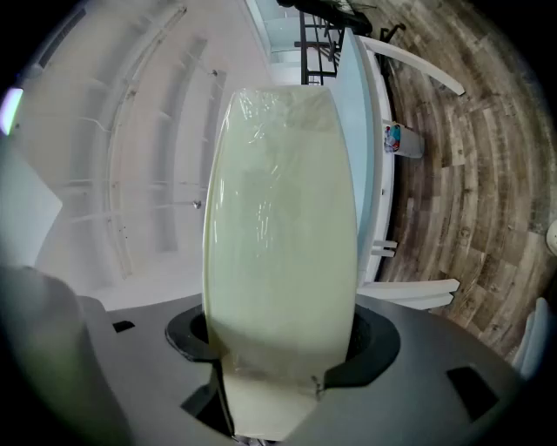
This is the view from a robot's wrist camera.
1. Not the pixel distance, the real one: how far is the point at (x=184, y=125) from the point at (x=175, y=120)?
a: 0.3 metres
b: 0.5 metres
a
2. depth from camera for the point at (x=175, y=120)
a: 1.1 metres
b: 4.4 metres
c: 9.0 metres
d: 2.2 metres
d
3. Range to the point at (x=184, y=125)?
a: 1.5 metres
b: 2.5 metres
b
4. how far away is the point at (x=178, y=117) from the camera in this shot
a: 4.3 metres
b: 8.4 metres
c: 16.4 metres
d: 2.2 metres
d
